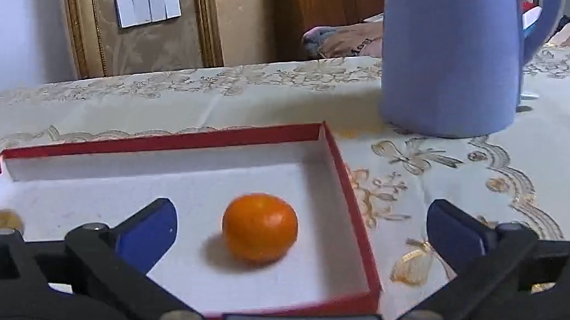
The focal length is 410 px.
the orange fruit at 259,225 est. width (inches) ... 1.7
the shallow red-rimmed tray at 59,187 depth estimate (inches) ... 12.7
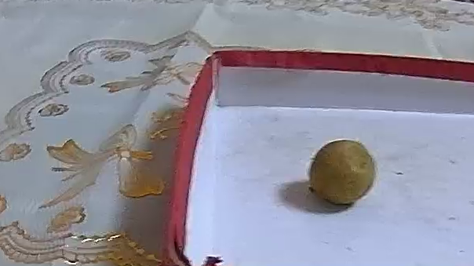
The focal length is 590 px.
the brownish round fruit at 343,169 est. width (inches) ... 1.2
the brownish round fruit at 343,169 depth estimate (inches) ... 10.0
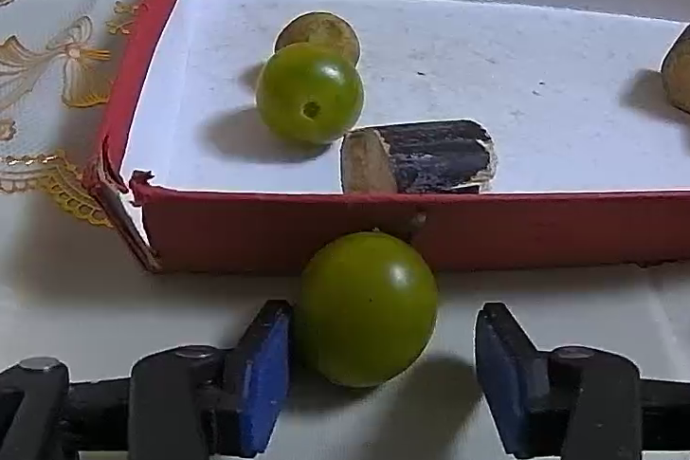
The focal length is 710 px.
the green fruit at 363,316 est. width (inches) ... 1.1
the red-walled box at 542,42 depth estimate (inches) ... 12.7
